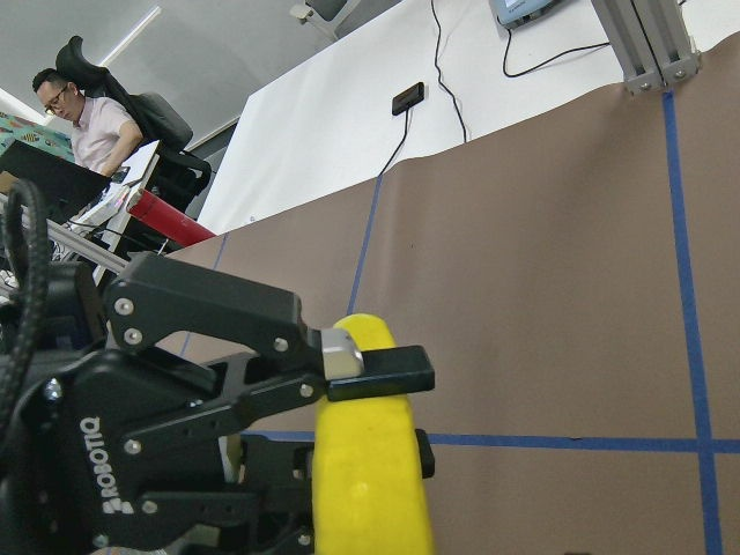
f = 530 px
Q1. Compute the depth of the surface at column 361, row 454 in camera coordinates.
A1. 19.1 cm

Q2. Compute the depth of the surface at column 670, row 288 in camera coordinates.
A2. 45.7 cm

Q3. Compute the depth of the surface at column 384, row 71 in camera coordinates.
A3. 120.0 cm

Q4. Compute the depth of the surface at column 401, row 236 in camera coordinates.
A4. 71.8 cm

